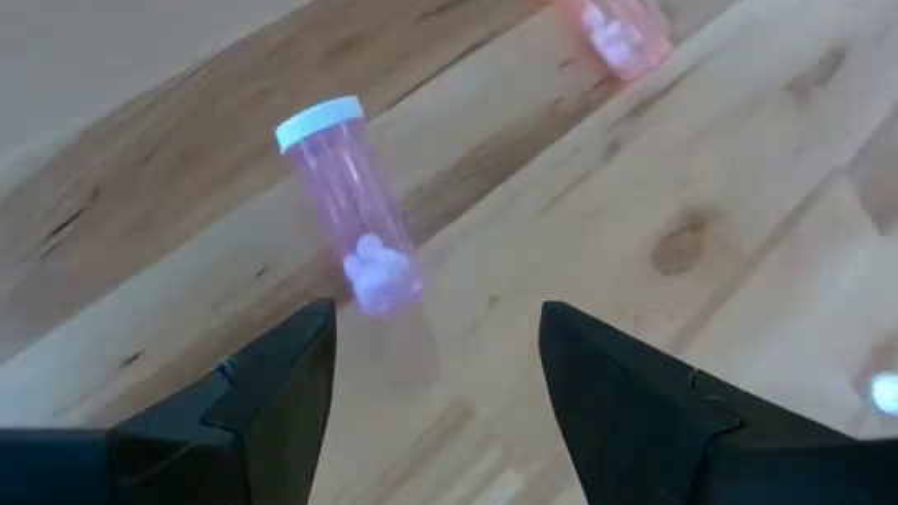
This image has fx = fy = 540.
Q: In this wrist-cam shot, should you move up or down to point straight at the pink bottle @ x=321, y=136?
A: up
Q: Which side of the fingers is the pink bottle @ x=321, y=136 on, and how far over?
A: left by 3.5 cm
Q: Would the gripper still be short of the pink bottle @ x=321, y=136 after advancing 10 cm in the direction it points? (yes/no)
A: no
